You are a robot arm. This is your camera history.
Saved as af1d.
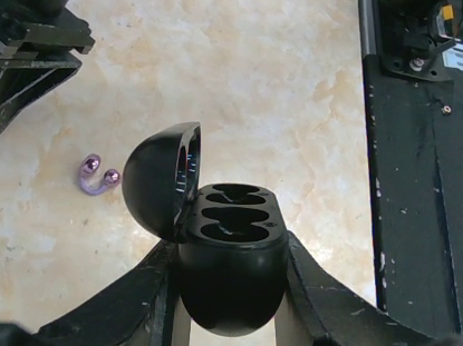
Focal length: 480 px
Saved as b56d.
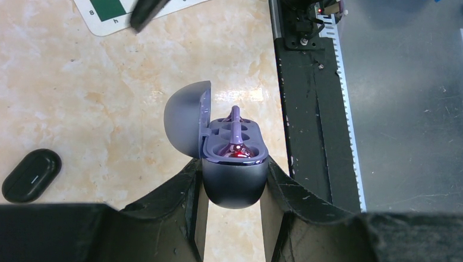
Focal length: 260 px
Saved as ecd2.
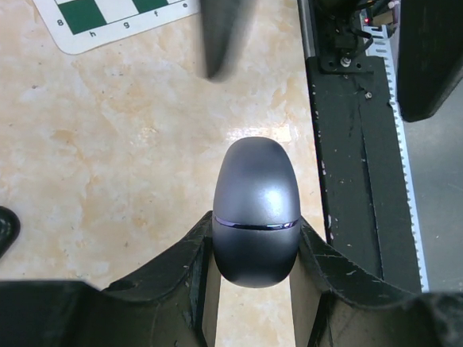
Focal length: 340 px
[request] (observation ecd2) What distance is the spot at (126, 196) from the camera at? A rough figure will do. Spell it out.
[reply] thirty-six centimetres
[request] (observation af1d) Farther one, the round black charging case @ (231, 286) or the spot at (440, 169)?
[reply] the spot at (440, 169)
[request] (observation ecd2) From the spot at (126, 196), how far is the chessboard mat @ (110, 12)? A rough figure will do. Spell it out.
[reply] twenty centimetres
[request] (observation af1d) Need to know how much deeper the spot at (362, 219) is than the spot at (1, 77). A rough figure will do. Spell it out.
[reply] thirteen centimetres
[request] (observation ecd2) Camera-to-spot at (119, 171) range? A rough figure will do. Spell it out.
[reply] thirty-six centimetres
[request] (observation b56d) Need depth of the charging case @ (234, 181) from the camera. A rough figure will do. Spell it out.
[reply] ten centimetres
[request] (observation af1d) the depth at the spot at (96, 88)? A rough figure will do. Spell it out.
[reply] thirty-eight centimetres
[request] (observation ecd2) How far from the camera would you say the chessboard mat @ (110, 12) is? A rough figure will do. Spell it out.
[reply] thirty-nine centimetres
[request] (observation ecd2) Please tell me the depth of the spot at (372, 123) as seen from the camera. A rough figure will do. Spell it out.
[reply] forty-four centimetres
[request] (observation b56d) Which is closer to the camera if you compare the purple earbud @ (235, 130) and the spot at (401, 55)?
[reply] the purple earbud @ (235, 130)
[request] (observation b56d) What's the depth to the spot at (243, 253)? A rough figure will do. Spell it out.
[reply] thirty-seven centimetres
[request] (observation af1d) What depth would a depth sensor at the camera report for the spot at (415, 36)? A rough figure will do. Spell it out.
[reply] forty-eight centimetres
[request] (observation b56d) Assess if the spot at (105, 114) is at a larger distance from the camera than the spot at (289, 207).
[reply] yes
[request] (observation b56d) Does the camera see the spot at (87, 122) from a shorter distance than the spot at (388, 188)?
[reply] yes
